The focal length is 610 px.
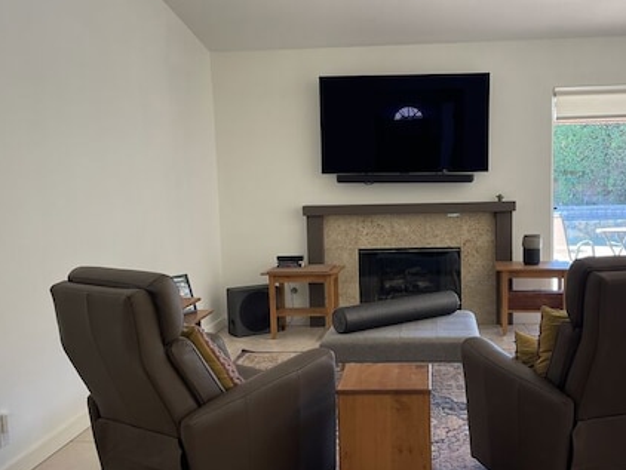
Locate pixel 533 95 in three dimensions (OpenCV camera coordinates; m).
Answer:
(2.02, -1.28, 5.48)

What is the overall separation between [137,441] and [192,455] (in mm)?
278

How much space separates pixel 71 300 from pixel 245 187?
379 cm

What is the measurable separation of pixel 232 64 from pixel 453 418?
13.0 feet

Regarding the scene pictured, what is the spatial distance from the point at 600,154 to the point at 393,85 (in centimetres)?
206

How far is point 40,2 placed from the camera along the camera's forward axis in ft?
10.6

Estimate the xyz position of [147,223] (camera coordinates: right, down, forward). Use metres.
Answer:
(-1.12, -0.08, 4.31)

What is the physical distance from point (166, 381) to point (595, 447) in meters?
1.53

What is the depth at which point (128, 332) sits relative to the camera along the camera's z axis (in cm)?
206

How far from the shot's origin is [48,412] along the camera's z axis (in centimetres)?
317

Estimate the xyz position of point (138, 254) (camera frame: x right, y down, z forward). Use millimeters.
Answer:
(-1132, 131, 4137)

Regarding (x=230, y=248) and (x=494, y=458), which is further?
(x=230, y=248)

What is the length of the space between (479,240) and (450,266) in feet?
1.20

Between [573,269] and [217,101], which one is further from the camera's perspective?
[217,101]

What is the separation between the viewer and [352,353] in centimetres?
358

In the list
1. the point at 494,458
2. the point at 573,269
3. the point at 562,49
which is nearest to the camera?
the point at 573,269

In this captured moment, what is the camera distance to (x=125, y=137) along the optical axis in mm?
4043

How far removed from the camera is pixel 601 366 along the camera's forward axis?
200 centimetres

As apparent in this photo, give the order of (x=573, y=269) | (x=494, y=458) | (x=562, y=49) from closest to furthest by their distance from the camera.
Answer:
(x=573, y=269)
(x=494, y=458)
(x=562, y=49)

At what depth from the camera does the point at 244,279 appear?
600 cm

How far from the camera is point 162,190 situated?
4.60 metres

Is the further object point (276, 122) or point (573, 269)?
point (276, 122)

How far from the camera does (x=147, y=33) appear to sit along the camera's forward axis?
444cm
